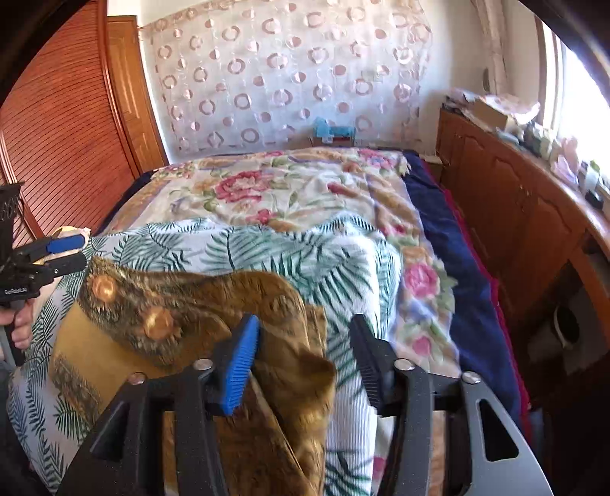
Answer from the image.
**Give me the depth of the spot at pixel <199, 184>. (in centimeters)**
about 101.5 cm

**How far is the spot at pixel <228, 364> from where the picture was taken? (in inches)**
about 3.2 in

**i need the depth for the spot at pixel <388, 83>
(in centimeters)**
about 127.4 cm

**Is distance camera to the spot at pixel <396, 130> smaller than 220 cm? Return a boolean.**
true

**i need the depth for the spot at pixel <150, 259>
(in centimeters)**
about 29.6 cm

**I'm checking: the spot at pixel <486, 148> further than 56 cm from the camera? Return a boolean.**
true

